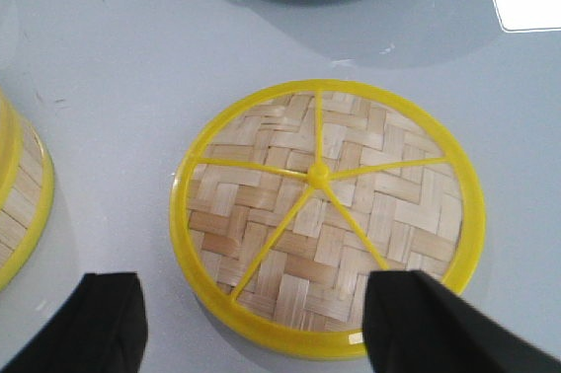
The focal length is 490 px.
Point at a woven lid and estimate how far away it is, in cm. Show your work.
Location: (320, 184)
Edges: (197, 292), (448, 133)
Size in pixels = √((448 − 197)² + (292 − 133)²) = 297 px
Real size ≈ 21.8 cm
Depth = focal length × real size ÷ size in pixels = 490 × 21.8 ÷ 297 = 36.0 cm
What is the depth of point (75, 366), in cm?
7.6
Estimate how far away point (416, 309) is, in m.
0.091
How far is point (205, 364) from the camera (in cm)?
32.3
